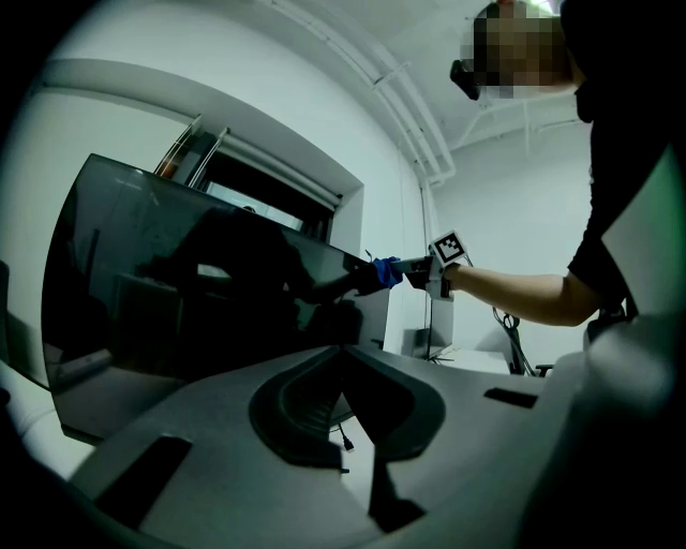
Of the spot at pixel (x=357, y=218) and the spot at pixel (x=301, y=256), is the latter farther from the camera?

Nope

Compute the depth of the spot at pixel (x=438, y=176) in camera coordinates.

161.4 cm

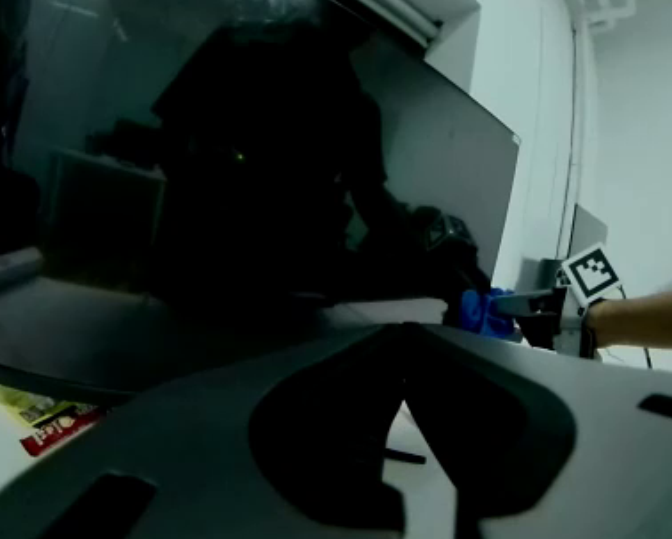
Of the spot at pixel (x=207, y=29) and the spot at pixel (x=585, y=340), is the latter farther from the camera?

Yep

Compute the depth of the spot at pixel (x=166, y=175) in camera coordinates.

16.8 cm

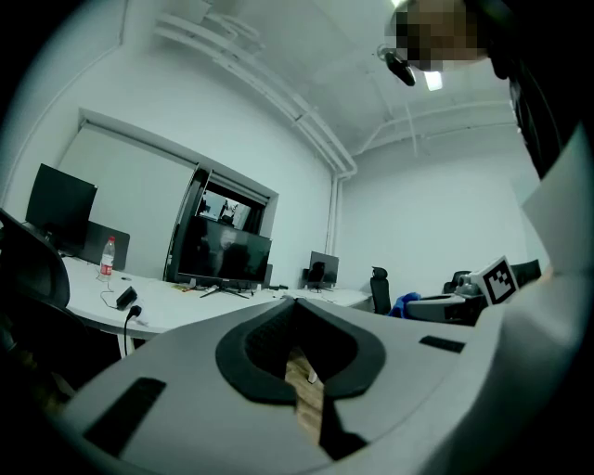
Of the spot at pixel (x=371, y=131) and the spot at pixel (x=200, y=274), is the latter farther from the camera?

Nope

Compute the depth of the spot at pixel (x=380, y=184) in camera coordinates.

214.5 cm

